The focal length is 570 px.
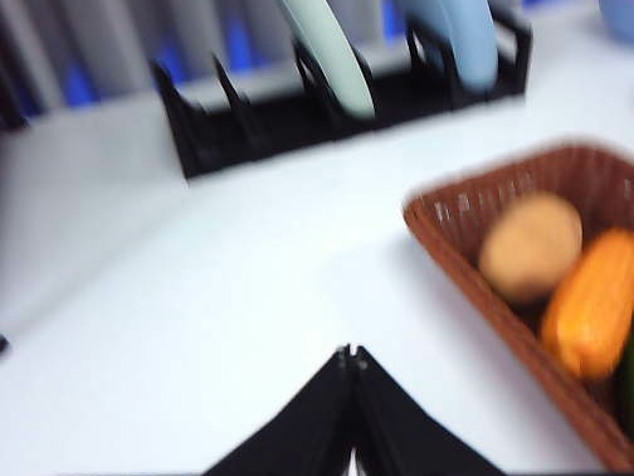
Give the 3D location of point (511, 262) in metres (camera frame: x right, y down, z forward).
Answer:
(0.126, 0.016, 0.364)

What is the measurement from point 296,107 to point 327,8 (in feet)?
0.53

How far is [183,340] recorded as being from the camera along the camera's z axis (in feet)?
1.43

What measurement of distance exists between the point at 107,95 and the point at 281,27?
24.4 centimetres

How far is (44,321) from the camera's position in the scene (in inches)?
18.27

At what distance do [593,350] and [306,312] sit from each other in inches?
8.18

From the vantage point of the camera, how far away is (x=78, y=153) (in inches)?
26.26

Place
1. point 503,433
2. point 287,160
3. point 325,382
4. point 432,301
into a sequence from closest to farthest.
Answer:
1. point 325,382
2. point 503,433
3. point 432,301
4. point 287,160

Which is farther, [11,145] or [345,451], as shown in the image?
[11,145]

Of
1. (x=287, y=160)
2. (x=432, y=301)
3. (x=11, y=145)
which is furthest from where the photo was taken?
(x=11, y=145)

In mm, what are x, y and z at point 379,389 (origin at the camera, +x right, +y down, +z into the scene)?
(11, 28, 104)

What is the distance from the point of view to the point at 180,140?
0.58 metres

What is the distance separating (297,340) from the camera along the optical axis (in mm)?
424

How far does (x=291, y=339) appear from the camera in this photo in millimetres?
425

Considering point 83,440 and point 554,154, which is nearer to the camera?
point 83,440

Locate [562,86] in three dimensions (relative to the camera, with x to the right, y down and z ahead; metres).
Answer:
(0.299, -0.185, 0.686)

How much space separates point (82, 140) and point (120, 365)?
36.0cm

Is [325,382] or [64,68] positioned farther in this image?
[64,68]

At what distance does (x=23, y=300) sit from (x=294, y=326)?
0.753 ft

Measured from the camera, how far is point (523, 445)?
0.34 metres

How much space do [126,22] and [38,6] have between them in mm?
95

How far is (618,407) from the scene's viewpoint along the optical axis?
33.8cm

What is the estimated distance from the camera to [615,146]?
0.58m
